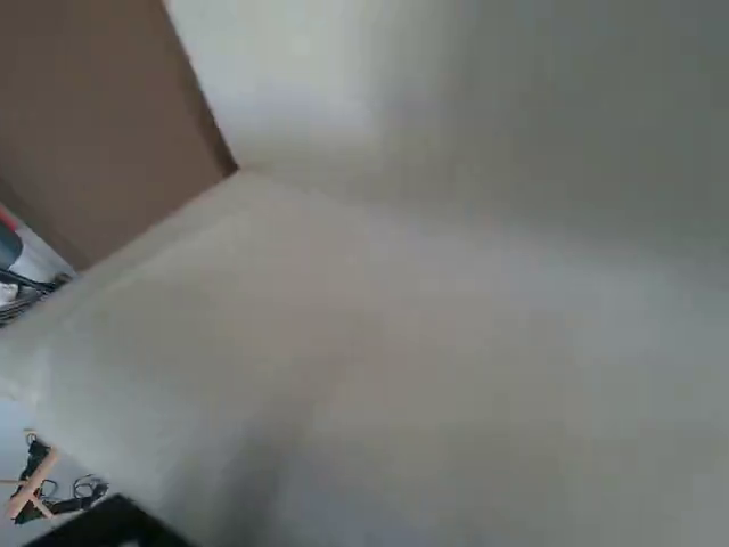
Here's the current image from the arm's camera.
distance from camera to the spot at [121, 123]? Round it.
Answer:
I'd say 11 cm.
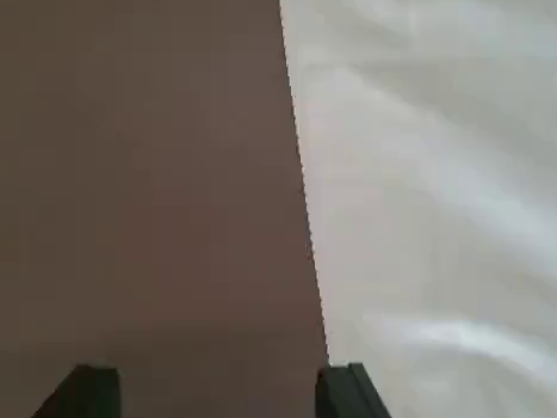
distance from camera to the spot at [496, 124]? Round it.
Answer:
I'd say 32 cm.
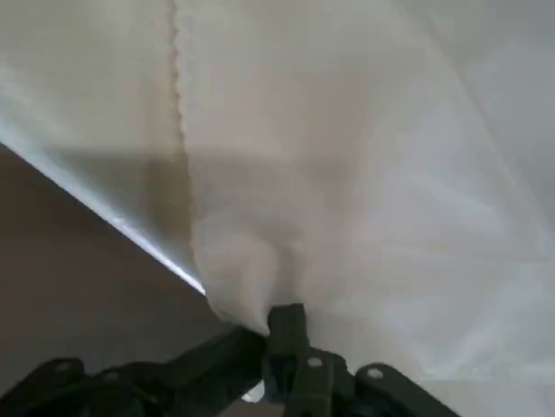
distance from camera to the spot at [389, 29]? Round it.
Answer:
I'd say 16 cm.
